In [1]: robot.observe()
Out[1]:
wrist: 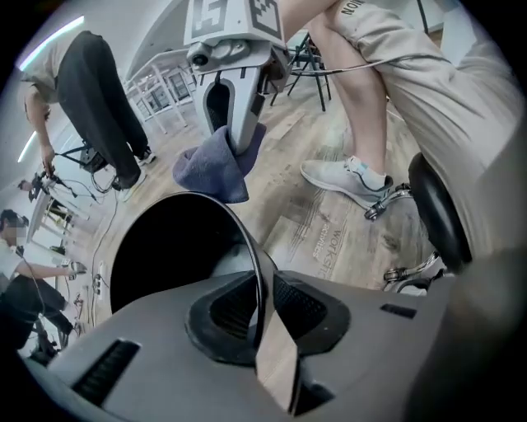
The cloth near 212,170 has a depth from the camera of 13 centimetres.
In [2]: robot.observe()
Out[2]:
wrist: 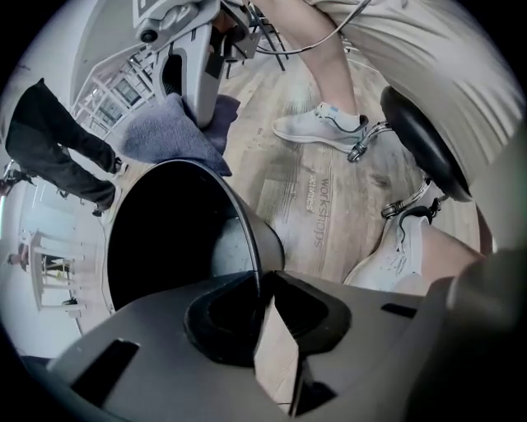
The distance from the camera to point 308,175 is 34 centimetres.
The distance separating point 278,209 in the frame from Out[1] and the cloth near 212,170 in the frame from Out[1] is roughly 29 centimetres.
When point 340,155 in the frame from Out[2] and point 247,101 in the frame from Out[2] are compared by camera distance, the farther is point 247,101 in the frame from Out[2].
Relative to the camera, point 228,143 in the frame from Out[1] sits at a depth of 14 centimetres.
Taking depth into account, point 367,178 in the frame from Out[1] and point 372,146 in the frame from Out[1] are 9 centimetres apart.
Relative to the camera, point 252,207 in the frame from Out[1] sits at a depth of 41 centimetres.
